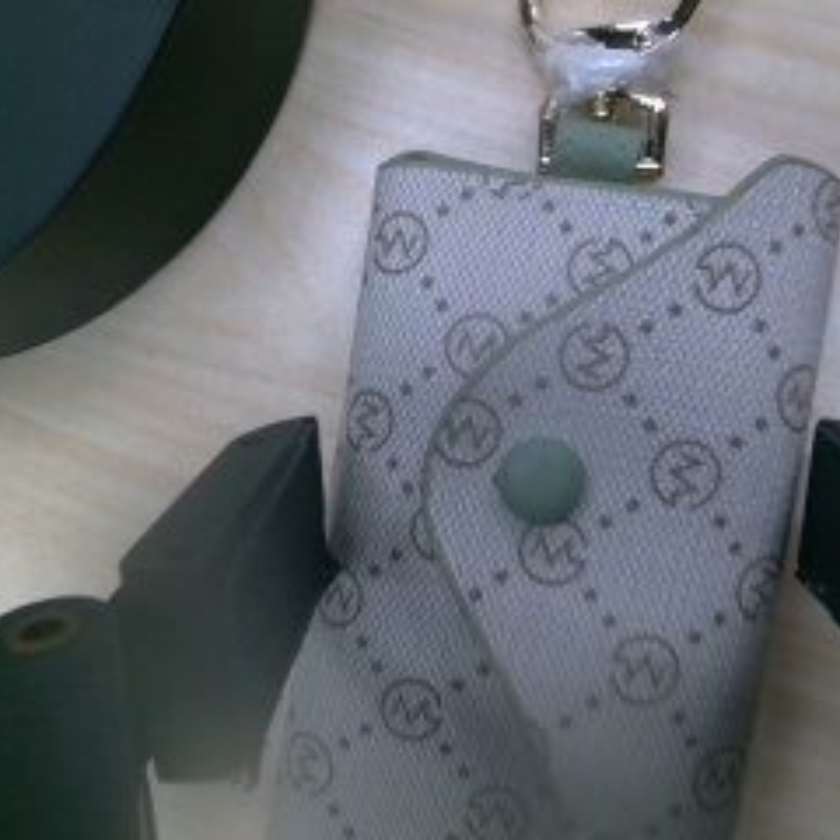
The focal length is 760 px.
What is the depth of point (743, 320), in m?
0.092
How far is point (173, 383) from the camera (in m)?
0.127
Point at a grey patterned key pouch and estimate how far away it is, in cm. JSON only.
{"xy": [519, 705], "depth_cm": 9.2}
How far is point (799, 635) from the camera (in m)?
0.116
